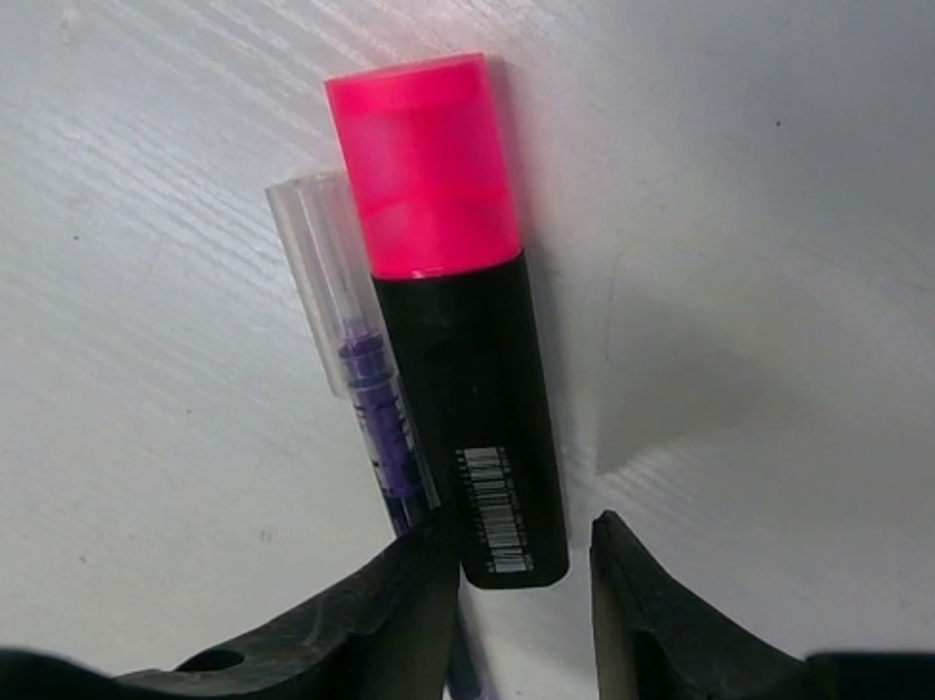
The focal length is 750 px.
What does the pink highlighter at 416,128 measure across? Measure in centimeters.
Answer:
2.6 cm
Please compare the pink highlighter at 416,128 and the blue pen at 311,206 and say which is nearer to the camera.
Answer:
The pink highlighter
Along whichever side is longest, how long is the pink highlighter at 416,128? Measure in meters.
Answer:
0.103 m
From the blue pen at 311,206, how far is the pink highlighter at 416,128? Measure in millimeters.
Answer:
32 mm
